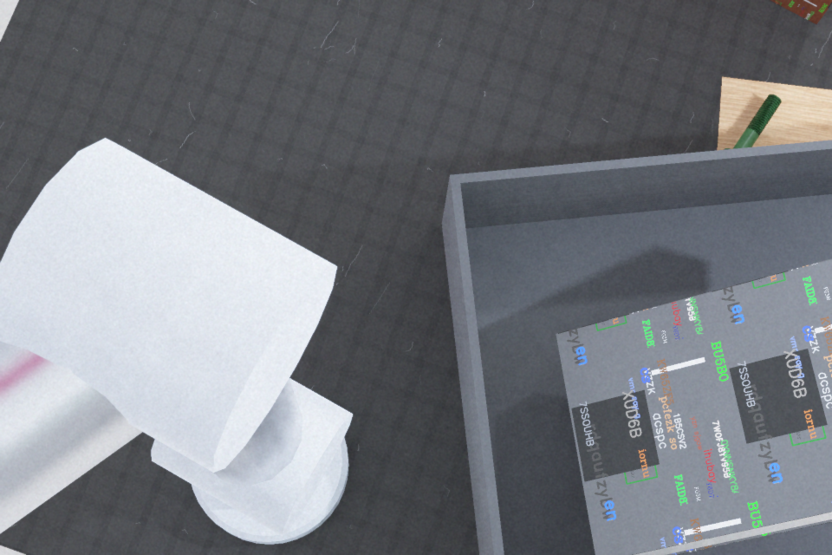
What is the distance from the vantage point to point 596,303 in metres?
1.061

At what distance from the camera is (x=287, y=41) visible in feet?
3.638

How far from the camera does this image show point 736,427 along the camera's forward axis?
91.6 centimetres

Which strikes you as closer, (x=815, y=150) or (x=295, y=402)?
(x=295, y=402)

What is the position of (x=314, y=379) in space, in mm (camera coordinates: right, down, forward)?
(-76, 76, 1045)

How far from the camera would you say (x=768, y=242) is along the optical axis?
1077 mm

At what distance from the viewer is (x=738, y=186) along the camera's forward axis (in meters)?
1.040

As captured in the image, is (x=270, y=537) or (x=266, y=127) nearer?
(x=270, y=537)

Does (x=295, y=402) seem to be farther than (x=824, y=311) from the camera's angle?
No

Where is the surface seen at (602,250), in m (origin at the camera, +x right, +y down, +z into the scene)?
(0.142, -0.021, 1.072)

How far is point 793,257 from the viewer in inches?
42.31

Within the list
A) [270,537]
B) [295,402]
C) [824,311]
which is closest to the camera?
[295,402]

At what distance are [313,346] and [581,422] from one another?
8.48 inches

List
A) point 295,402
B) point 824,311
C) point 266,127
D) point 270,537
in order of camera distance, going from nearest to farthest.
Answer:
point 295,402, point 824,311, point 270,537, point 266,127

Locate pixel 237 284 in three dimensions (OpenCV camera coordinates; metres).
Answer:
(-0.059, 0.002, 0.469)

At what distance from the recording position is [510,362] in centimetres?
104.9

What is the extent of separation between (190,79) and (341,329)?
23.2cm

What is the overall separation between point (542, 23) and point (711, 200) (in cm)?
19.6

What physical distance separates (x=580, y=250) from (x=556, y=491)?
0.183m

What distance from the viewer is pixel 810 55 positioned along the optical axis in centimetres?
111.9

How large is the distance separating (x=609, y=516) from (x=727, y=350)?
13.5 centimetres

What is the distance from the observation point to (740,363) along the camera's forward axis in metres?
0.929

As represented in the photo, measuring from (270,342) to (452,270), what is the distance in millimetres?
553
